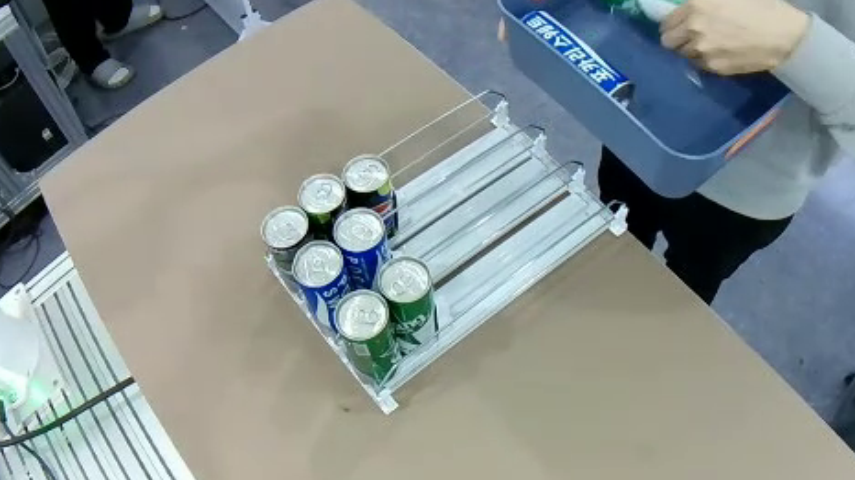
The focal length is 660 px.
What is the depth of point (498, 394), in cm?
72.9
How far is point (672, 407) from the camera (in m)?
0.73
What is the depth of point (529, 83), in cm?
206.3
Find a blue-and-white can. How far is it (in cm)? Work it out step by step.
Location: (358, 231)
Edge pixels: (342, 252), (387, 243)
Size in the image = √((387 - 342)² + (252 - 243)²) = 46 px
Physical size ≈ 4.6 cm
Distance = focal length × physical size / size in the image = 660 × 4.6 / 46 = 66.0 cm
